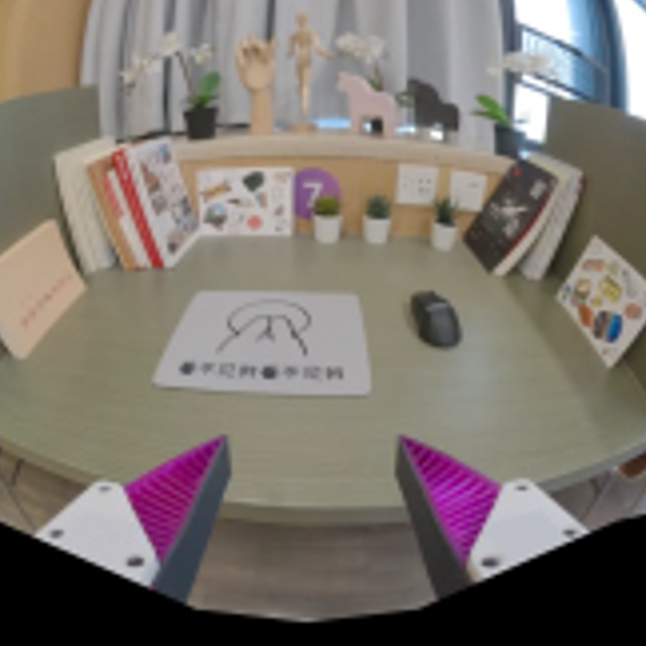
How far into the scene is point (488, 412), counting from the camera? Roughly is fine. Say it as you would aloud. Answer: Thirty-six centimetres.
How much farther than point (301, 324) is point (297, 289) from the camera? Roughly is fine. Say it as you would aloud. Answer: Eight centimetres.
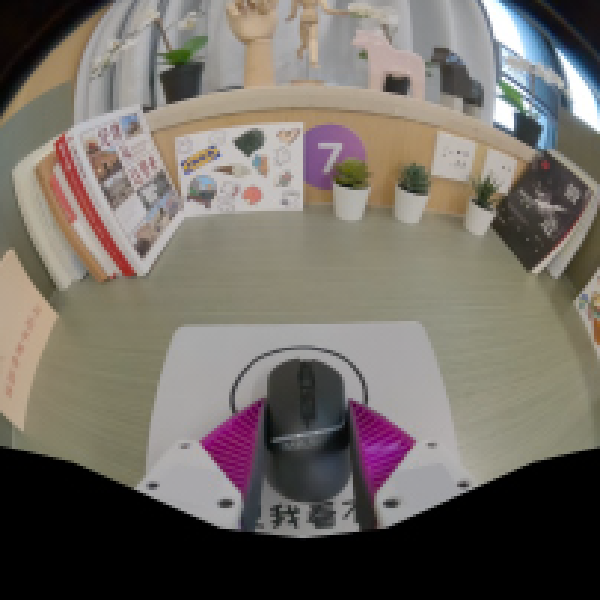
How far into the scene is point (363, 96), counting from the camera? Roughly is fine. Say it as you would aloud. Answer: Twenty-eight centimetres.
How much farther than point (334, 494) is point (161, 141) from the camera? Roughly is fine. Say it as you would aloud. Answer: Nineteen centimetres.
